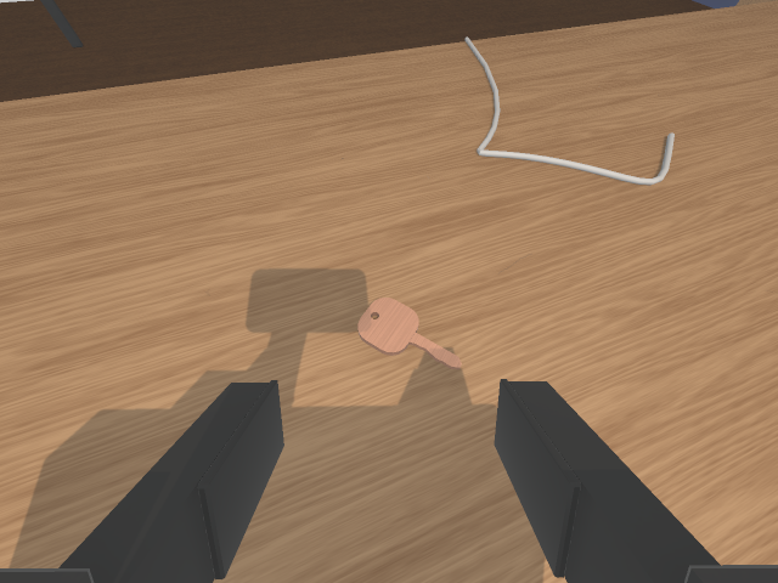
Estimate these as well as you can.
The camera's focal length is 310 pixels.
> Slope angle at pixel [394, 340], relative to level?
~0°
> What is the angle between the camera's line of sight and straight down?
~33°
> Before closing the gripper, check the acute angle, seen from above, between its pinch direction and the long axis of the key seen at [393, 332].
~32°
